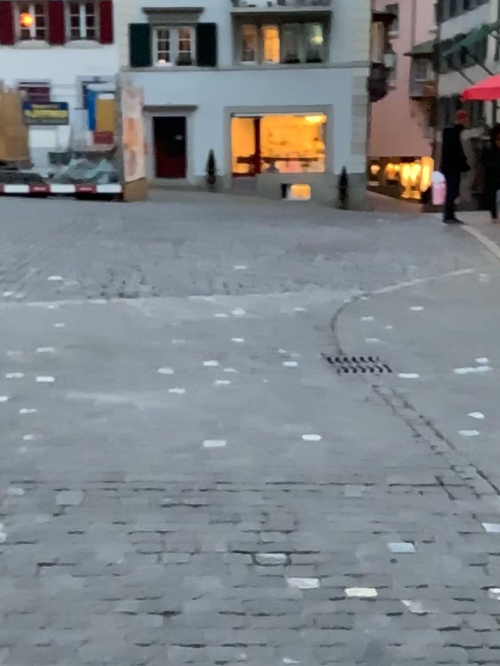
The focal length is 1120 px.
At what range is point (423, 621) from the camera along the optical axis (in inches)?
127

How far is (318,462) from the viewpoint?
478 cm

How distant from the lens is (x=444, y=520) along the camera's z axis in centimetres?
411

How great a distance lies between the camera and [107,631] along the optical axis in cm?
308

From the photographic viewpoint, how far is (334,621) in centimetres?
321

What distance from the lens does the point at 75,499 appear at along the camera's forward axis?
421cm
